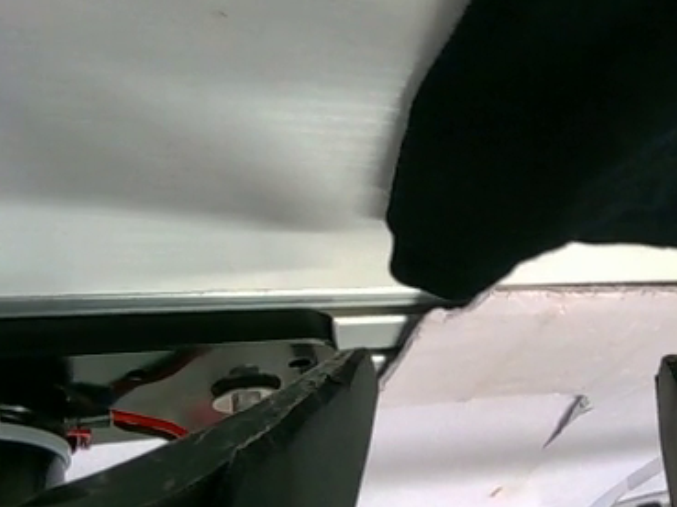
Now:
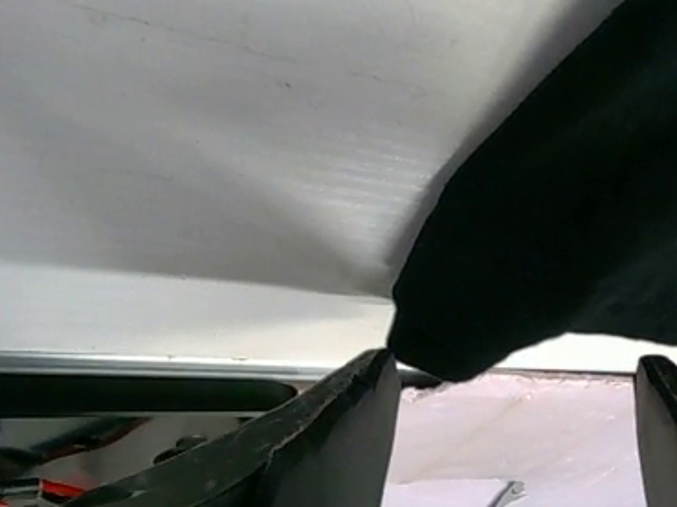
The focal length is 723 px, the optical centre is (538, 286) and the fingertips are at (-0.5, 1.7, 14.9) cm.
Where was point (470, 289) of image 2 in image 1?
[459, 206]
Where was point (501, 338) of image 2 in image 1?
[494, 256]
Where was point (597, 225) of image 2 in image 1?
[576, 130]
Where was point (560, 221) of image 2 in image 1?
[538, 129]
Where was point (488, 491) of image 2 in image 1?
[557, 405]
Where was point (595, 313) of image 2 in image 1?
[603, 222]
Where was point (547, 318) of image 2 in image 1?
[536, 231]
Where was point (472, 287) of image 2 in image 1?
[461, 204]
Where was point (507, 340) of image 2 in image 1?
[500, 257]
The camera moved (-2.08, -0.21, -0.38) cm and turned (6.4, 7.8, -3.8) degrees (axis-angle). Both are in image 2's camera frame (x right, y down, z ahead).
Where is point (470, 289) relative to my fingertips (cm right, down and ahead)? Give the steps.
Same point in image 1: (459, 206)
Lens distortion: small
Without the rotation = (459, 206) rotated by (-6.4, -7.8, 3.8) degrees = (361, 278)
Parallax in x = 361 - 470 = -109 px
Pixels from centre = 361 - 538 = -177 px
Depth = (focal length * move right - pixels from centre * move ahead) / parallax = (723 * (-2.08) - (-177) * (-0.38)) / (-109) = (-1503.84 - 67.26) / (-109) = -1571.1 / (-109) = 14.4 cm
Right of the camera = (x - centre x) * depth / focal length = (470 - 538) * 14.4 / 723 = -1.4 cm
Down from the camera = (y - centre y) * depth / focal length = (289 - 286) * 14.4 / 723 = 0.1 cm
Offset = (right, down, depth) - fingertips = (-1.4, 0.1, 14.4) - (-0.5, 1.7, 14.9) = (-0.9, -1.6, -0.5) cm
Between the fingers? maybe
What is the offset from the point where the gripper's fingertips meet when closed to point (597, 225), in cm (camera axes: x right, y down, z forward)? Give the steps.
Same point in image 1: (576, 130)
Lens distortion: small
Without the rotation = (576, 130) rotated by (-6.4, -7.8, 3.8) degrees = (485, 212)
Parallax in x = 485 - 597 = -112 px
Pixels from centre = 485 - 538 = -53 px
Depth = (focal length * move right - pixels from centre * move ahead) / parallax = (723 * (-2.08) - (-53) * (-0.38)) / (-112) = (-1503.84 - 20.14) / (-112) = -1523.98 / (-112) = 13.6 cm
Right of the camera = (x - centre x) * depth / focal length = (597 - 538) * 13.6 / 723 = 1.1 cm
Down from the camera = (y - centre y) * depth / focal length = (225 - 286) * 13.6 / 723 = -1.1 cm
Offset = (right, down, depth) - fingertips = (1.1, -1.1, 13.6) - (-0.5, 1.7, 14.9) = (1.6, -2.8, -1.3) cm
Between the fingers? no
